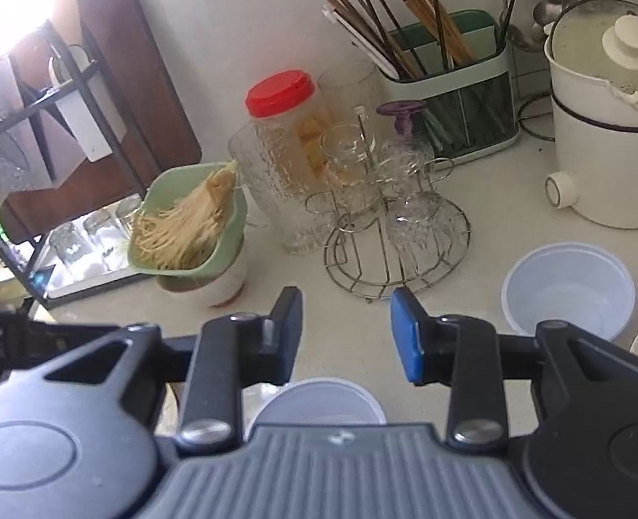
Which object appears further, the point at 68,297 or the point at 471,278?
the point at 68,297

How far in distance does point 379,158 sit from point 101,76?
35.5cm

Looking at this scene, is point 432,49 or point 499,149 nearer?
point 432,49

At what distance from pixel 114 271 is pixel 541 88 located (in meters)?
0.713

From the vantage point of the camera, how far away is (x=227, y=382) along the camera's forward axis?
0.077 meters

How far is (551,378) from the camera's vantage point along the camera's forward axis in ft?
0.241

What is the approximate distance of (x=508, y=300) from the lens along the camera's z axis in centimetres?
37.3

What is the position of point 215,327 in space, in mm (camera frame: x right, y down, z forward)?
(-22, 15, 95)

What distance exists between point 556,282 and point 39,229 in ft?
2.403

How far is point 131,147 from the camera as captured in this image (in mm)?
563

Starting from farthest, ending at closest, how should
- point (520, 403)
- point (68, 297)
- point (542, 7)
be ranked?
point (68, 297), point (542, 7), point (520, 403)

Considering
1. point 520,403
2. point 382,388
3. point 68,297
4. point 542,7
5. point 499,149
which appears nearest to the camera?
point 520,403

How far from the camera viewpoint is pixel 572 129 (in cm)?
38.3

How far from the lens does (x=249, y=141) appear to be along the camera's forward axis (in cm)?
54.4

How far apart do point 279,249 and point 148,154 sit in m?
0.217

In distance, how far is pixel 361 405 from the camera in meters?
0.379

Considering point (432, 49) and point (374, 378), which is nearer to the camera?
point (374, 378)

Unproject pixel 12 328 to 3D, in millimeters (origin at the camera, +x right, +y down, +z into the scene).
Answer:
(-106, 28, 134)

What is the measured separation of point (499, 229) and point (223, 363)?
1.501 ft

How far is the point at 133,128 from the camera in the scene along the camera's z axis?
1.804ft

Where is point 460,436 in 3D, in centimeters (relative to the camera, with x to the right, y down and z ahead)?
(1.8, 2.4, 5.7)

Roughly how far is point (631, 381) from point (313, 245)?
1.661 feet

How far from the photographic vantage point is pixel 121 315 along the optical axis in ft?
1.953
